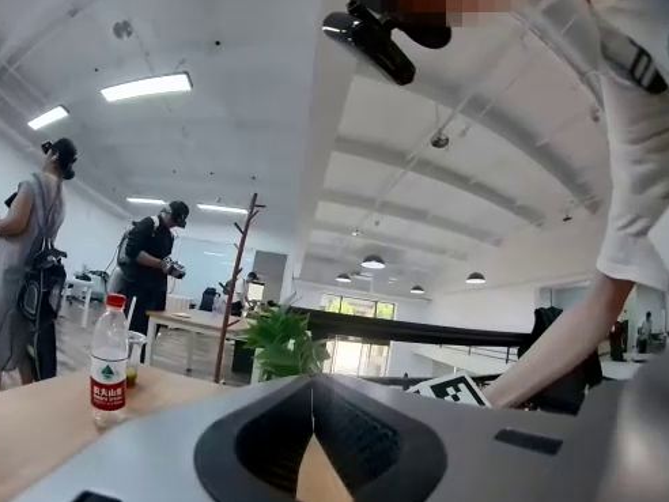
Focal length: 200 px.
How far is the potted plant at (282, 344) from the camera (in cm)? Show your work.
Actual size ≈ 12.6 cm
Edge pixels: (255, 358), (307, 332)
Size in pixels = √((307 − 255)² + (358 − 332)²) = 58 px
Distance = focal length × actual size / size in pixels = 200 × 12.6 / 58 = 43.4 cm
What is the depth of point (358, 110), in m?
2.51
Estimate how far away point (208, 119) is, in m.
2.79
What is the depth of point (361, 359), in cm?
630.7
